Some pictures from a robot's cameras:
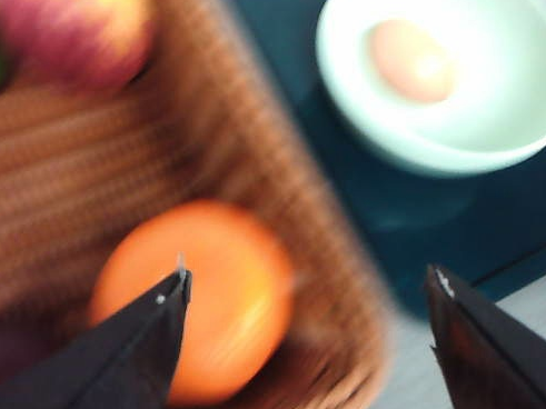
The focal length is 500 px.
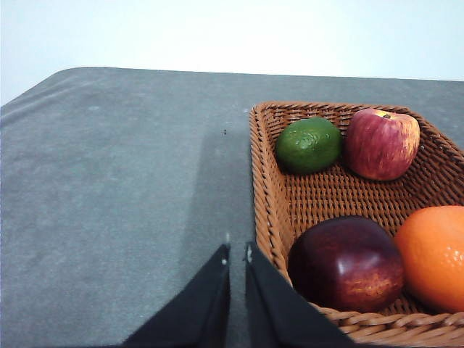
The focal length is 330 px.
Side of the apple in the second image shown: right.
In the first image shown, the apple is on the left.
